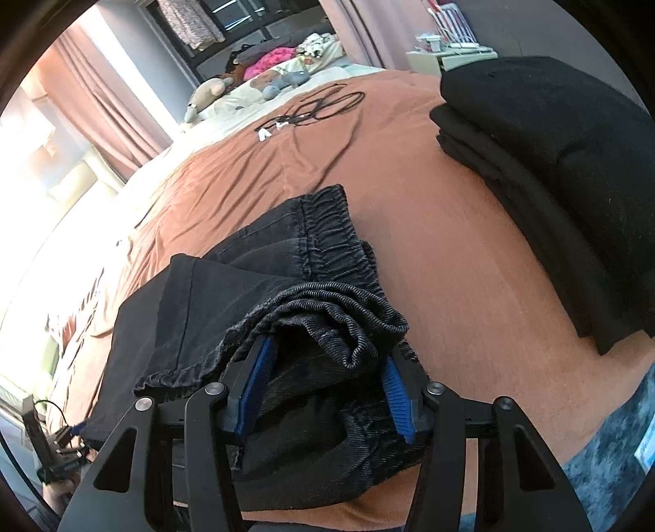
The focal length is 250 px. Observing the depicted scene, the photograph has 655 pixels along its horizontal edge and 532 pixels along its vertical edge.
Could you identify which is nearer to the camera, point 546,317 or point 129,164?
point 546,317

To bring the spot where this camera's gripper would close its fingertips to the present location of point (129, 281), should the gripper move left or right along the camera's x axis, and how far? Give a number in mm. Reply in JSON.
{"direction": "left", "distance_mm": 511}

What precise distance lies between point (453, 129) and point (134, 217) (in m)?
1.252

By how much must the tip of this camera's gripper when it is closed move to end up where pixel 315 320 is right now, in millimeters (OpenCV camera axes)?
(-5, -18, -17)

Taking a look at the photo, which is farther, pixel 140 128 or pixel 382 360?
pixel 140 128

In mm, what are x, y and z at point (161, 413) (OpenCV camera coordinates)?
(-55, 46, 66)

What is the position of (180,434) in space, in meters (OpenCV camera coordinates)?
(-0.046, 0.051, 0.063)

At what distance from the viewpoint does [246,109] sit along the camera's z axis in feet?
4.090

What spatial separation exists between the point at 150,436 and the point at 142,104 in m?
1.783

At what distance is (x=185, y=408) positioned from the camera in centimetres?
6.5

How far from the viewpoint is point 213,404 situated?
6.9cm

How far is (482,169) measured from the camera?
6.69 inches

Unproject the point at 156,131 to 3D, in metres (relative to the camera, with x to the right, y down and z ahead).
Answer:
(-1.026, -0.895, 1.156)

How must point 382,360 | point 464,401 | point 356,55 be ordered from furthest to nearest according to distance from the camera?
point 356,55, point 382,360, point 464,401

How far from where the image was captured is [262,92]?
1.268 m

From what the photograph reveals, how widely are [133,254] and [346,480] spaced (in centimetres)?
82.0

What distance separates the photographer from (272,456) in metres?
0.109

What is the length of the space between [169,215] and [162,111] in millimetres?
1116

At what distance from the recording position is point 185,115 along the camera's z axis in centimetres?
121.6

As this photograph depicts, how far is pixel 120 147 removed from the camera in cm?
114.0

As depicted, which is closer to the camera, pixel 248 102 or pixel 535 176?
pixel 535 176

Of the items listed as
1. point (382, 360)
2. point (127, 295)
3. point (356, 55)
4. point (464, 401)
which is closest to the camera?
point (464, 401)

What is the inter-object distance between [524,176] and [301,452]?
0.207 metres

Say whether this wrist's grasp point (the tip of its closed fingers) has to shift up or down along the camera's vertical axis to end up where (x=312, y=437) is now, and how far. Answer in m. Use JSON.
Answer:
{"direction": "down", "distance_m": 0.041}

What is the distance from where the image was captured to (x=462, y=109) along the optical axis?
16.4 centimetres

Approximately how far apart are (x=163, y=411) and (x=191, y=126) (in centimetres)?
174.2

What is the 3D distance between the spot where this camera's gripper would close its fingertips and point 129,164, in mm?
1895
